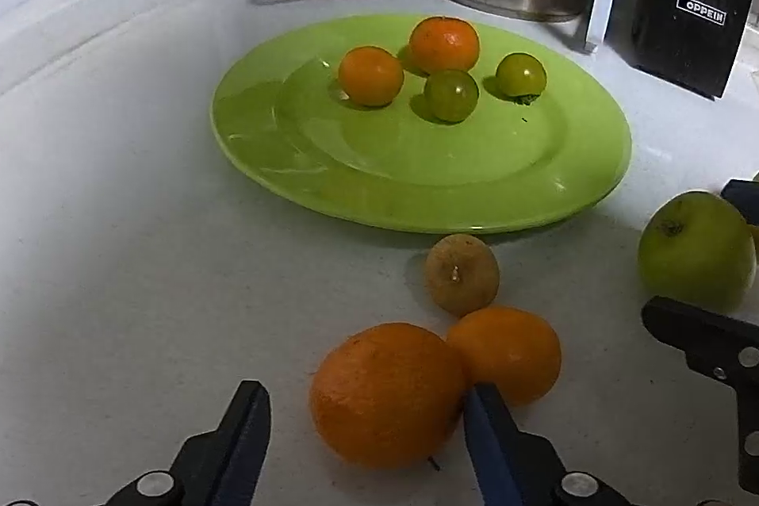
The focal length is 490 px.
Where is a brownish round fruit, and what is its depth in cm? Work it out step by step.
Location: (461, 271)
Opposite edges: (427, 288), (495, 258)
Span in pixels = √((495 - 427)² + (288 - 258)²) = 74 px
Actual span ≈ 2.5 cm
Distance from the camera = focal length × actual span / span in pixels = 490 × 2.5 / 74 = 16.6 cm
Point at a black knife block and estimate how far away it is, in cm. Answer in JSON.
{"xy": [691, 17], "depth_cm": 27.8}
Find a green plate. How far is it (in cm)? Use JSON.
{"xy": [515, 167], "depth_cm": 21.9}
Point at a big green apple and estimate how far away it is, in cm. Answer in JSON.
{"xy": [695, 254], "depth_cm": 14.2}
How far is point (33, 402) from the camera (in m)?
0.141
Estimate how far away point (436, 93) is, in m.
0.232
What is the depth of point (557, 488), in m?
0.072
